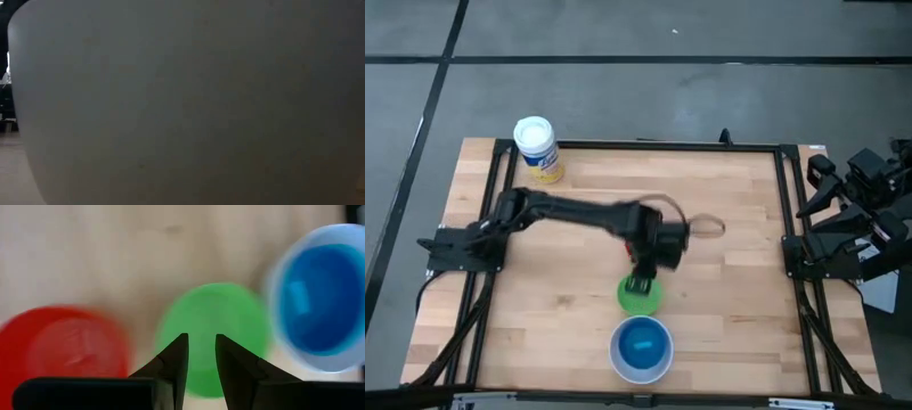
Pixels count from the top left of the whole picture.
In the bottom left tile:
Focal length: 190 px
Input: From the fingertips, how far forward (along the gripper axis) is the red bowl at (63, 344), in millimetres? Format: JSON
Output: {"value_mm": 77}
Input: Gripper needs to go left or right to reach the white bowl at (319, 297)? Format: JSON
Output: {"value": "right"}
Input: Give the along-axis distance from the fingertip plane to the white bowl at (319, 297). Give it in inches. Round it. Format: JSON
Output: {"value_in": 6}
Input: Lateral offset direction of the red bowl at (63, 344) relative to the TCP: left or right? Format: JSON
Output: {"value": "left"}
